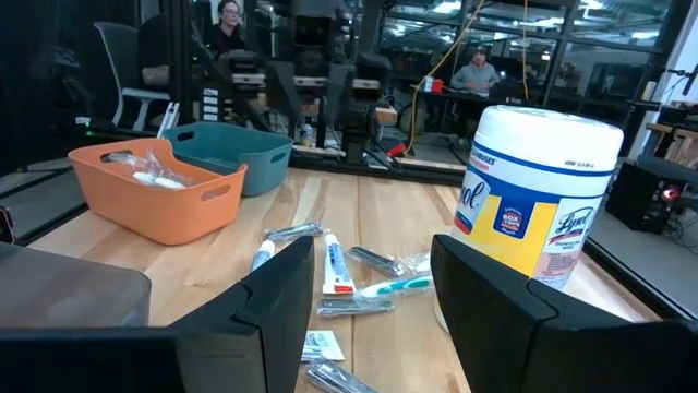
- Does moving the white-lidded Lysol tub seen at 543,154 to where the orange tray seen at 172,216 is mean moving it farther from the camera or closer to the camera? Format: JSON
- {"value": "farther"}
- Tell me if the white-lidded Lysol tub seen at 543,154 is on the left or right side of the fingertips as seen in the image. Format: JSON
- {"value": "right"}
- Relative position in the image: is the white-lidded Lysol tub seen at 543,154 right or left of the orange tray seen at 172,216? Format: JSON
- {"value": "right"}
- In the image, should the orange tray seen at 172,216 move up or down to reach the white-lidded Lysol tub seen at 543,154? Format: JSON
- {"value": "up"}
